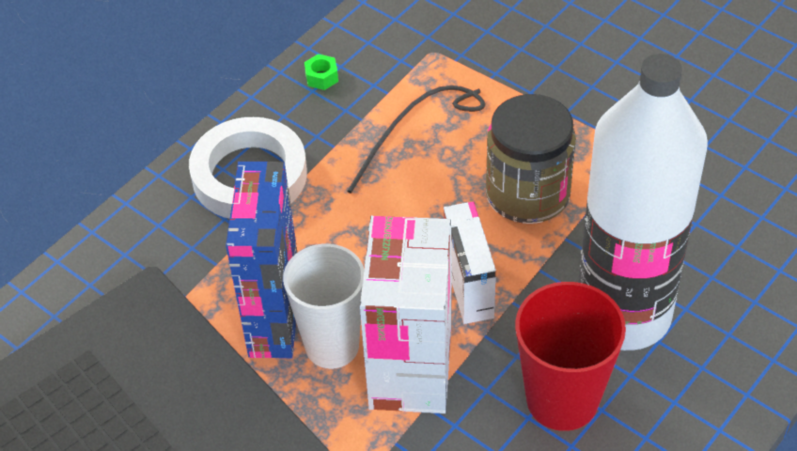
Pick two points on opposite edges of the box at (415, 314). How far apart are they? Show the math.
Actual size ≈ 7.6 cm
Opposite edges: (360, 312), (451, 316)
Size in the image = √((451 − 360)² + (316 − 312)²) = 91 px
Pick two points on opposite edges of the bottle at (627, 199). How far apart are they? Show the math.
Actual size ≈ 8.5 cm
Opposite edges: (587, 195), (694, 207)
Size in the image = √((694 − 587)² + (207 − 195)²) = 108 px
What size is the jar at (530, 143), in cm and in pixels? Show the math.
Actual size ≈ 12.3 cm
Opposite edges: (528, 223), (532, 94)
Size in the image = √((532 − 528)² + (223 − 94)²) = 129 px
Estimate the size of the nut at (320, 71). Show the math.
Actual size ≈ 4.0 cm
Opposite edges: (319, 54), (323, 90)
Size in the image = √((323 − 319)² + (90 − 54)²) = 36 px
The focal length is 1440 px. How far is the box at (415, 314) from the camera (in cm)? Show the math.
Distance = focal length × actual size / size in the image = 1440 × 7.6 / 91 = 120.3 cm
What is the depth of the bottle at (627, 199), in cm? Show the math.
Distance = focal length × actual size / size in the image = 1440 × 8.5 / 108 = 113.3 cm
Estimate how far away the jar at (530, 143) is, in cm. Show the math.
Distance = focal length × actual size / size in the image = 1440 × 12.3 / 129 = 137.3 cm
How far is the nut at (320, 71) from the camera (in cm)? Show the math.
Distance = focal length × actual size / size in the image = 1440 × 4.0 / 36 = 160.0 cm
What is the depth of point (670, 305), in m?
1.261
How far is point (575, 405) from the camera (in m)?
1.194
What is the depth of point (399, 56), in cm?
152.7
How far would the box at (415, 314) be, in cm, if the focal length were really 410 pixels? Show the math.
Distance = focal length × actual size / size in the image = 410 × 7.6 / 91 = 34.2 cm
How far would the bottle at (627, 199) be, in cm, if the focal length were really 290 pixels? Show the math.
Distance = focal length × actual size / size in the image = 290 × 8.5 / 108 = 22.8 cm
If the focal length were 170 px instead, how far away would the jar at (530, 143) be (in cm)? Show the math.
Distance = focal length × actual size / size in the image = 170 × 12.3 / 129 = 16.2 cm
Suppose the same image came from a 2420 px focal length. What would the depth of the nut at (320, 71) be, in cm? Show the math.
Distance = focal length × actual size / size in the image = 2420 × 4.0 / 36 = 268.9 cm
